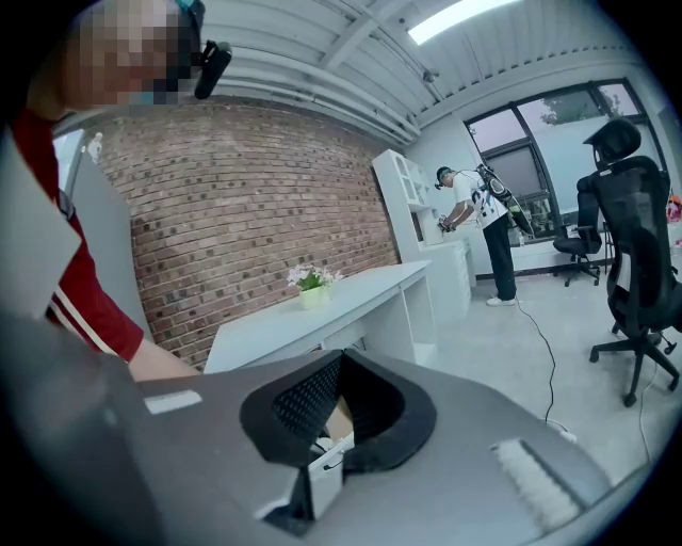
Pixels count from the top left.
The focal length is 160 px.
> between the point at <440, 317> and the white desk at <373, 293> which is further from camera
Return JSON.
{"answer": "point at <440, 317>"}
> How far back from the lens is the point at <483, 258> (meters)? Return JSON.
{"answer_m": 1.999}
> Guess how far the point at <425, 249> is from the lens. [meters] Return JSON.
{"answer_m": 1.513}
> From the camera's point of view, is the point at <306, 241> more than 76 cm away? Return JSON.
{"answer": true}
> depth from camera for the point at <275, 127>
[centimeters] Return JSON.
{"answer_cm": 101.2}
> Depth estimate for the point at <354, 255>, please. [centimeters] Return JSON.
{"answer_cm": 138.9}
